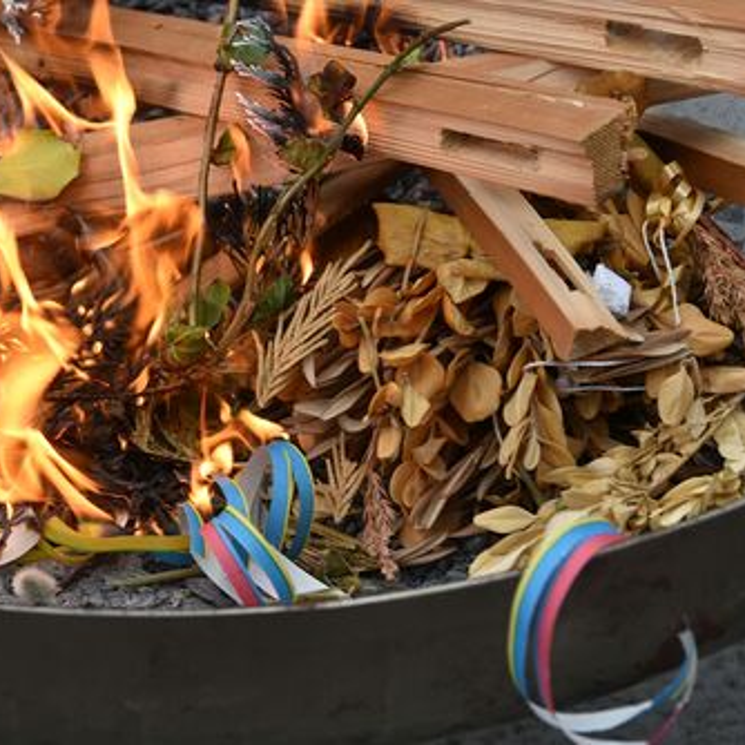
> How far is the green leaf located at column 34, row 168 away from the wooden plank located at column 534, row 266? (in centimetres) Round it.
33
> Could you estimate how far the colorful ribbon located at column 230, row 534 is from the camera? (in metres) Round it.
1.57
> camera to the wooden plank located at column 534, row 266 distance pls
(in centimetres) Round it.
159
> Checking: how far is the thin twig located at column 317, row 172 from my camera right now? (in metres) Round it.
1.65
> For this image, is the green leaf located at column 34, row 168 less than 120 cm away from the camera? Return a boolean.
False
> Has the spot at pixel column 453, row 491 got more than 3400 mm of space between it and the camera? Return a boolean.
False
